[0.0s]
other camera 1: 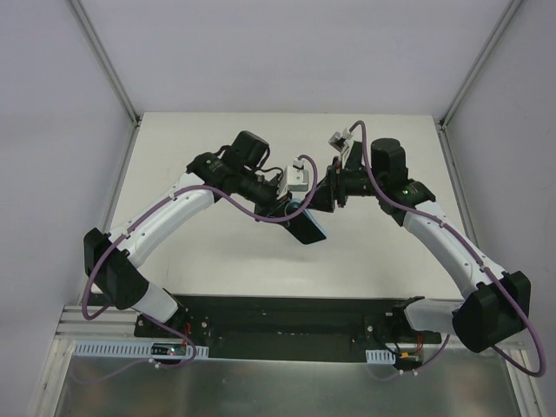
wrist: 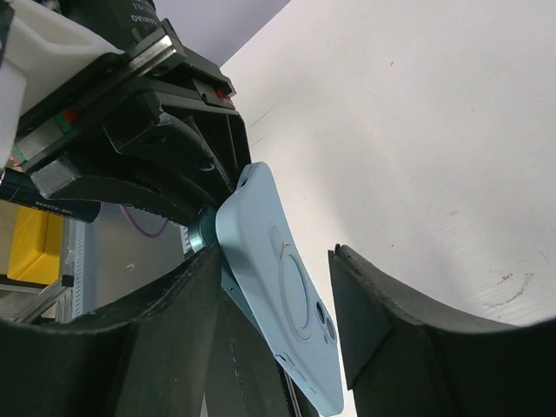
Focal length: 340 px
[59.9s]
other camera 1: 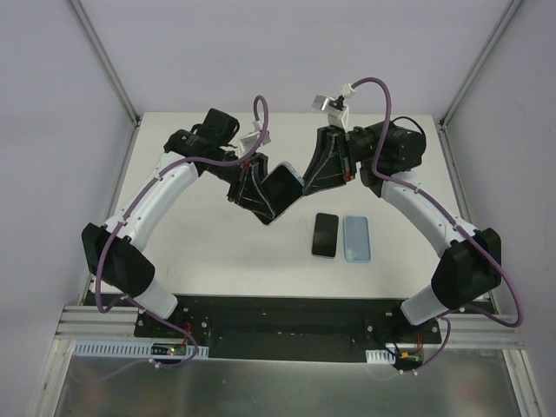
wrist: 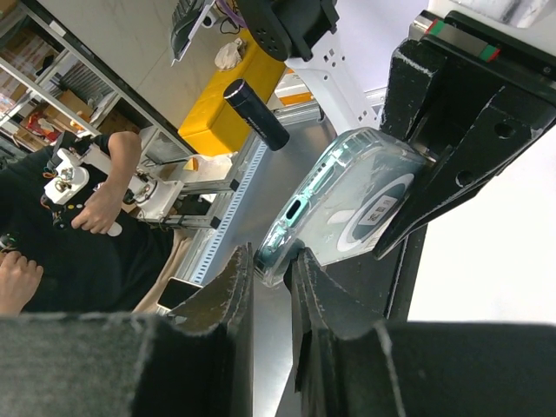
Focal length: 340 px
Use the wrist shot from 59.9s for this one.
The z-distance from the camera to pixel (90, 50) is 218.4 cm.
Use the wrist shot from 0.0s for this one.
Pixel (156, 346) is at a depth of 6.8 cm.
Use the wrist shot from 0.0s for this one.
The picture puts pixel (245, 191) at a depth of 16.0 cm.
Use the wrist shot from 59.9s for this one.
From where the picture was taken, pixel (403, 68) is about 15.2 cm away.
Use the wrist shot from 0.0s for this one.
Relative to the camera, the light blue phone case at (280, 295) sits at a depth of 15.9 cm.
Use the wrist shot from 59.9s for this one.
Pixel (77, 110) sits 232.1 cm from the camera.
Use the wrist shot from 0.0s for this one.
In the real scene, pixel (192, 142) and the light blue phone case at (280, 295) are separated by 7.9 cm, point to point.
